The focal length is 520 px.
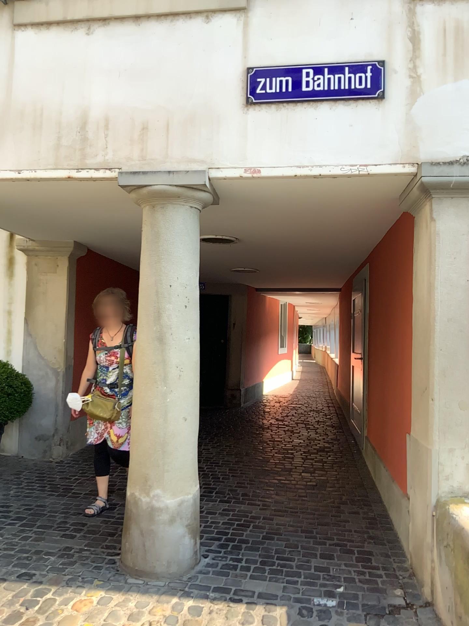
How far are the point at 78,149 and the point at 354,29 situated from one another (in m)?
1.68

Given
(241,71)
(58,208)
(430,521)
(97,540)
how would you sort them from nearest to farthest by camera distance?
(430,521) < (241,71) < (97,540) < (58,208)

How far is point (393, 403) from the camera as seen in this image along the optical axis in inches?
157

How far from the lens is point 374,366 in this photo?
4945 millimetres

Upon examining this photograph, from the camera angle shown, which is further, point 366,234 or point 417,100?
point 366,234

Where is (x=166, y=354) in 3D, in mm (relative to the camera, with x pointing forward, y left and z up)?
(2910, 385, -241)

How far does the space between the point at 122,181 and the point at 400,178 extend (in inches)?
60.3

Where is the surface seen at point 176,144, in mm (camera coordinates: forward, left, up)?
(2959, 337, 942)

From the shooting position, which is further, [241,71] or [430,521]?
[241,71]

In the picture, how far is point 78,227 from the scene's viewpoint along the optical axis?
425 centimetres

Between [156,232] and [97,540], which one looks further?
[97,540]

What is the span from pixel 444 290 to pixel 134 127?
1927 mm

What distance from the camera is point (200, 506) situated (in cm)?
391

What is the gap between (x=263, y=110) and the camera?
9.49 ft

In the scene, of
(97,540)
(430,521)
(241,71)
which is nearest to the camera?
(430,521)

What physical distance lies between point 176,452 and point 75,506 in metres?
1.40

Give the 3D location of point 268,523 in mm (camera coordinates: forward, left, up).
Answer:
(3637, -231, -1471)

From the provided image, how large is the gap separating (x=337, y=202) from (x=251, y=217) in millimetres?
682

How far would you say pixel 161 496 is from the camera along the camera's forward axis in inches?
113

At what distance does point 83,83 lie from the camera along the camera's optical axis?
306 centimetres

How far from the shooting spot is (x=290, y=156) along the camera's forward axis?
287 centimetres

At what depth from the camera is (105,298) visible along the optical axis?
12.7 ft

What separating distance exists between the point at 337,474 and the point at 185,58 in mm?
3657
